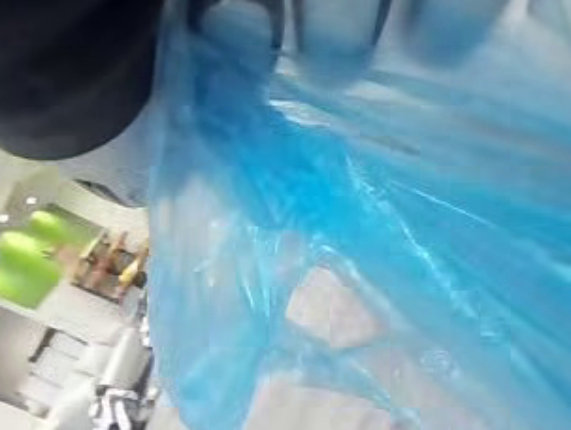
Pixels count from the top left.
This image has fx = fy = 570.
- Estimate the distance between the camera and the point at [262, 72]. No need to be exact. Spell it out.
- seventeen centimetres
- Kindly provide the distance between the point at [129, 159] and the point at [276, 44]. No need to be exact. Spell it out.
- seven centimetres
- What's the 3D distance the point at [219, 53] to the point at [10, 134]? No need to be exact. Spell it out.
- seven centimetres
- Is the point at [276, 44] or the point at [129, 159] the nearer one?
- the point at [129, 159]
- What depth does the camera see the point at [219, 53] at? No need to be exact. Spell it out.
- fourteen centimetres
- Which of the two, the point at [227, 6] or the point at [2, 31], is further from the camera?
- the point at [227, 6]
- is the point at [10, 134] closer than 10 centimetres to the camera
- yes
